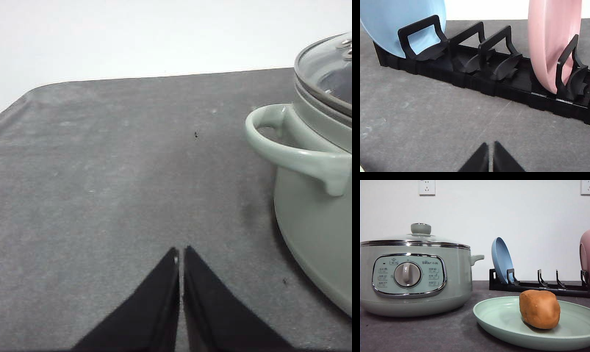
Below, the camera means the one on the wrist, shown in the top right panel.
For this image, is the spot at pixel x=474, y=87 less than 500mm away from the camera? Answer: yes
Find the distance between the black rack located at x=491, y=72 and the camera. Answer in mm. A rough figure will do. Answer: The camera is 372mm from the black rack located at x=491, y=72.
Estimate how far from the lens the spot at pixel x=572, y=163 is. Answer in mm. A rough figure will do. Answer: Roughly 253mm from the viewpoint.
please estimate depth for the spot at pixel x=438, y=112
Answer in mm. A rough figure will do. Answer: Somewhere near 345mm.
Report the depth value at the spot at pixel x=448, y=106. Answer in mm. A rough figure will do. Answer: The spot at pixel x=448, y=106 sits about 356mm away.
